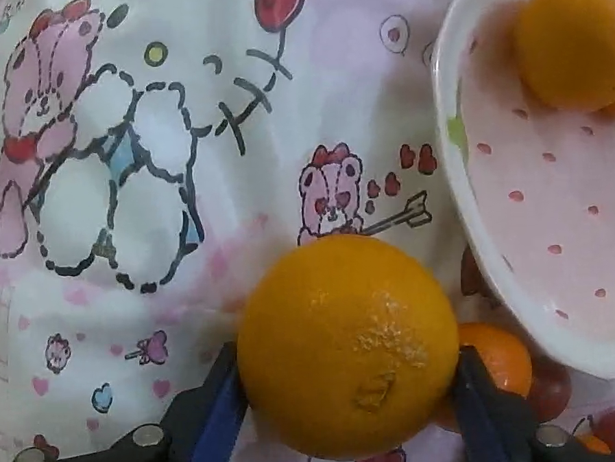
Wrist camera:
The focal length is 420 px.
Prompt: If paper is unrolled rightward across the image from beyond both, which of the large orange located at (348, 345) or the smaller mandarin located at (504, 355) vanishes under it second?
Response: the smaller mandarin

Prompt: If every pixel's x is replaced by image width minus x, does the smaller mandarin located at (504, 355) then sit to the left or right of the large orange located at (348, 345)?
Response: left

